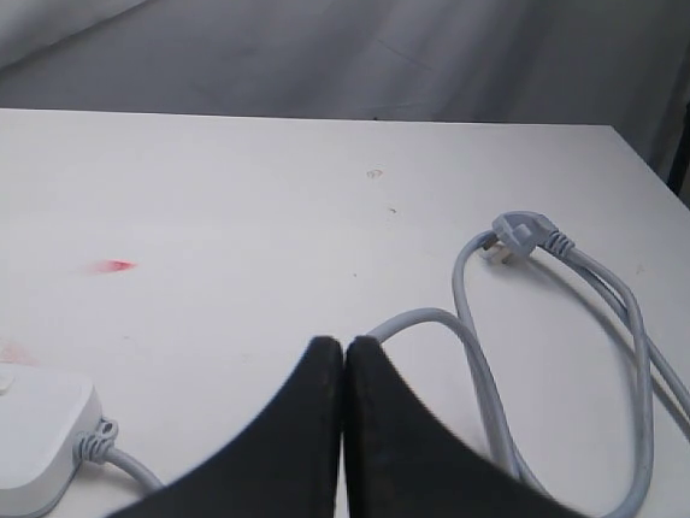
| distance between the grey plug at (518, 235) and the spot at (271, 9) | 60 centimetres |
| measured distance the spot at (644, 453) to the spot at (293, 136) | 45 centimetres |
| sensor-to-grey plug at (518, 235) distance | 43 centimetres |
| depth reading for the spot at (273, 157) | 60 centimetres |
| depth reading for the spot at (293, 136) | 64 centimetres |
| the spot at (644, 453) depth estimate | 32 centimetres |
| extra camera distance the spot at (271, 9) compared to the spot at (188, 376) | 51 centimetres |
| the spot at (677, 94) depth estimate | 95 centimetres |
